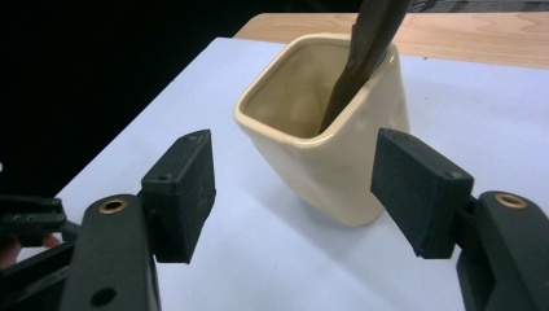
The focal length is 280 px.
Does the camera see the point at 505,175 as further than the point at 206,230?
No

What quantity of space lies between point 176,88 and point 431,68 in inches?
15.59

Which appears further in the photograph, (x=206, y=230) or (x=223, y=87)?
(x=223, y=87)

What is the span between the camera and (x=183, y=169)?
78mm

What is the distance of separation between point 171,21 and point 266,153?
44.74 inches

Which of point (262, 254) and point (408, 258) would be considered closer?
point (408, 258)

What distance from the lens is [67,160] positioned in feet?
3.461

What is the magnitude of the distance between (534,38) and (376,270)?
26.9 cm

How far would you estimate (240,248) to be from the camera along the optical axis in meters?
0.254

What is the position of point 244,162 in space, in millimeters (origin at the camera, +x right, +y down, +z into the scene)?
(-34, 8, 317)

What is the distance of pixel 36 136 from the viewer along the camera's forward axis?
965 mm

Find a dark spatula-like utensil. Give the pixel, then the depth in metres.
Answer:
(365,52), 0.135 metres

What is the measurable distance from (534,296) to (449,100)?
0.242 metres

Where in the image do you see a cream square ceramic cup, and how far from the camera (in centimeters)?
(326, 147), 14.3 centimeters

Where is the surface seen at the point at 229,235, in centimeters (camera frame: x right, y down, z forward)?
(-4.2, 7.6, 26.7)

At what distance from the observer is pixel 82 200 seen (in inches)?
16.49

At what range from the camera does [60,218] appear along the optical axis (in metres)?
0.273

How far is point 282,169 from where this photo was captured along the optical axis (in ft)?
0.657

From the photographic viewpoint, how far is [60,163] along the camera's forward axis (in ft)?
3.420
